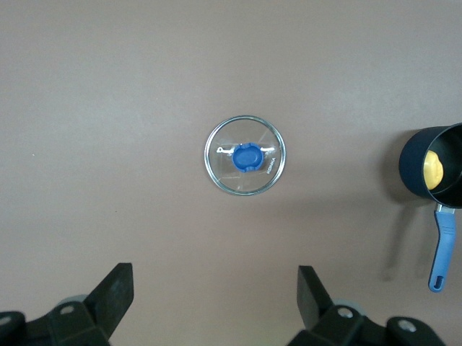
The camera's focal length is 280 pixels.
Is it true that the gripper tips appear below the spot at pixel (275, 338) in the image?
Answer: no
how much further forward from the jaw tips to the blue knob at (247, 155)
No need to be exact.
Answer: 39 centimetres
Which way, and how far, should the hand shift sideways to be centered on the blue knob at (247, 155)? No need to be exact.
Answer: right 4 centimetres
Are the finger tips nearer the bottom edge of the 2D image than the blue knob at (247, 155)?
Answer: yes
